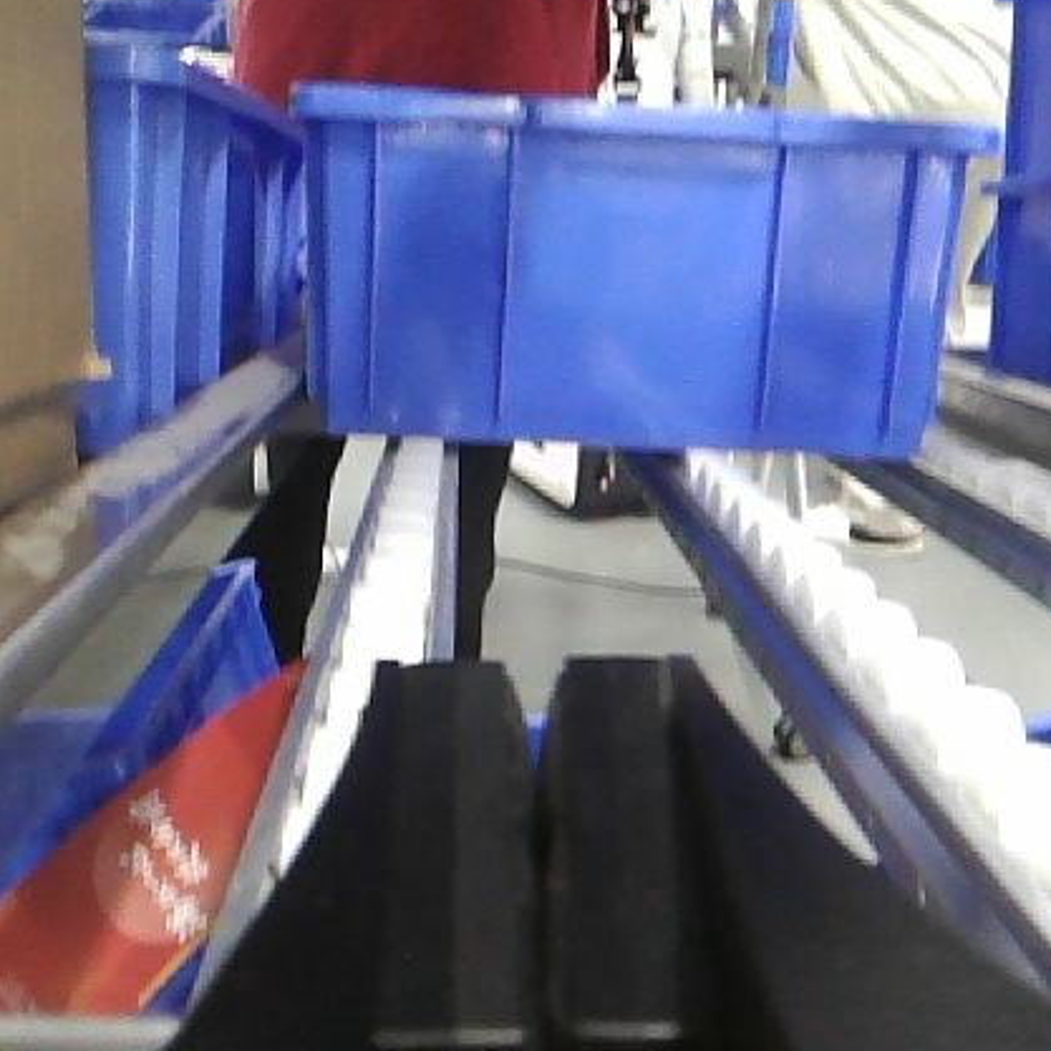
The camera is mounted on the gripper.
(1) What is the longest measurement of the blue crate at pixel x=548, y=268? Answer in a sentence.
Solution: It measures roughly 0.331 m.
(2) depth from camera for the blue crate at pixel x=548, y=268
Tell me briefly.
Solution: 0.633 m, roughly.
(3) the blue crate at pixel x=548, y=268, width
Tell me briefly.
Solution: About 0.172 m, judging by the image.
